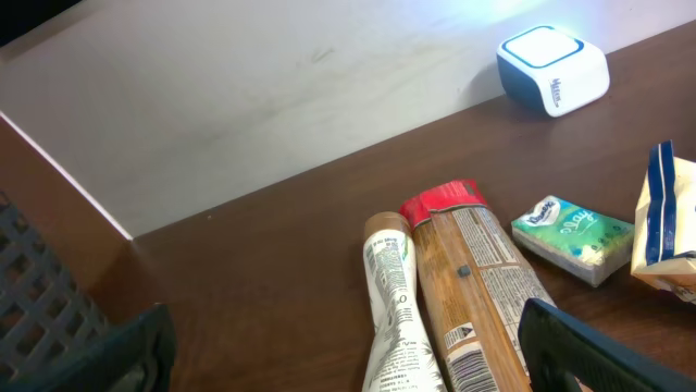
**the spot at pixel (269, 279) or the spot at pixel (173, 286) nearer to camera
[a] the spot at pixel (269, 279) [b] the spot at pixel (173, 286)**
[a]

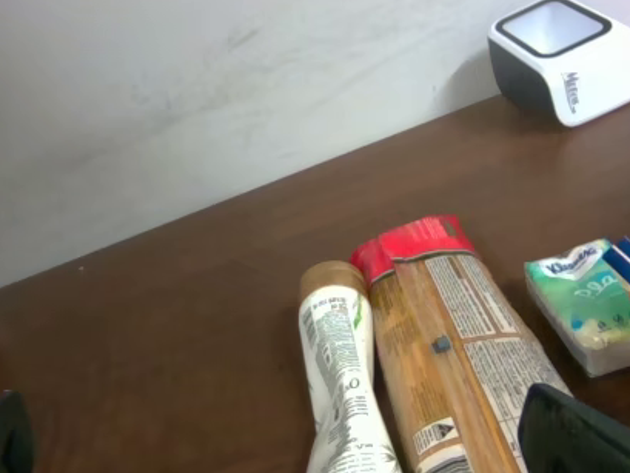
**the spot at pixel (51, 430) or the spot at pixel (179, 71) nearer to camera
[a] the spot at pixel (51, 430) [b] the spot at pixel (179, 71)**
[a]

